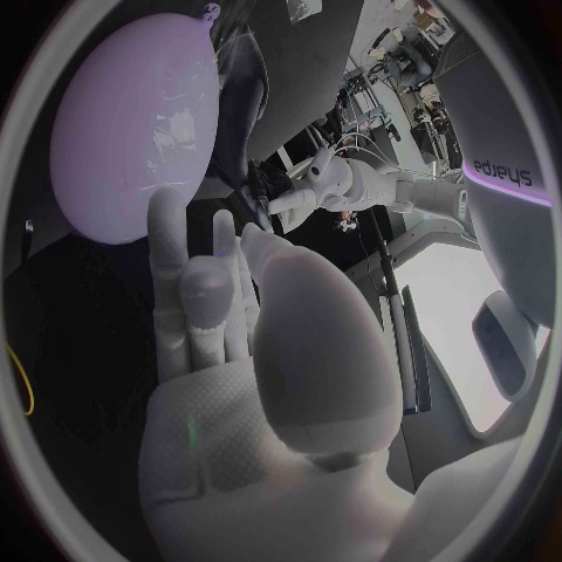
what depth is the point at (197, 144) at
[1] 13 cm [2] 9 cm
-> [2]
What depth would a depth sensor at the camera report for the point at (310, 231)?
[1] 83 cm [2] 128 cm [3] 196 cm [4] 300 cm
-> [4]
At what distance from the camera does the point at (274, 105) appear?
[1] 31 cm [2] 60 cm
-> [1]
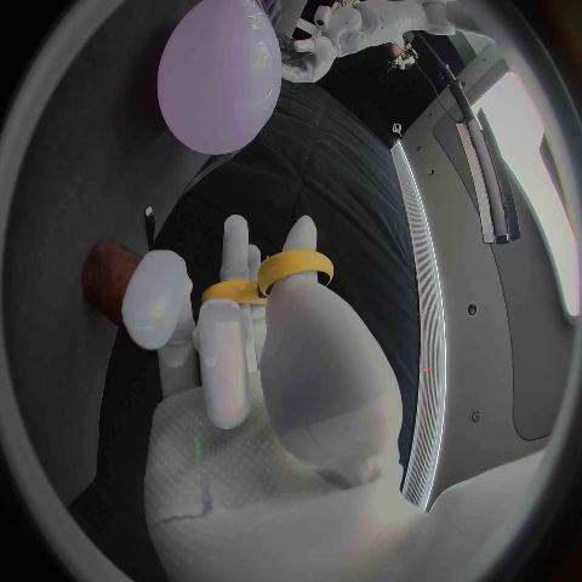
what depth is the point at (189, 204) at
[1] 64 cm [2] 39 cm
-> [1]
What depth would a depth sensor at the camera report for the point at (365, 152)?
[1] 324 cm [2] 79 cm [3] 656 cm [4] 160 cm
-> [4]
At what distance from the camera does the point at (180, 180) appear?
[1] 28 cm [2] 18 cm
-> [1]
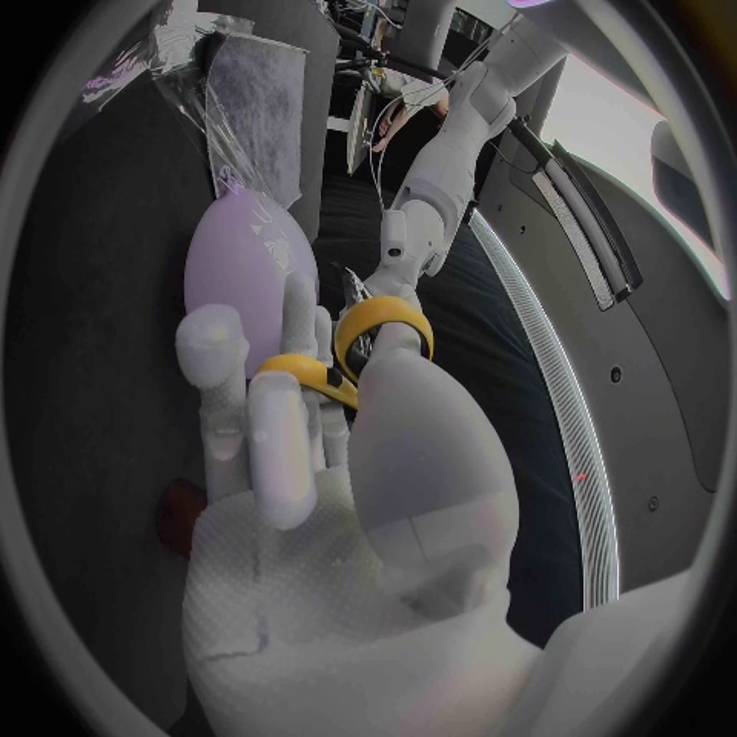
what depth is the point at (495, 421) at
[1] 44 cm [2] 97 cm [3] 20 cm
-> [2]
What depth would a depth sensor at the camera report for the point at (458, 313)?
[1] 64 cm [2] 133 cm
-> [2]
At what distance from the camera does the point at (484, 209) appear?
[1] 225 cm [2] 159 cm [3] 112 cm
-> [1]
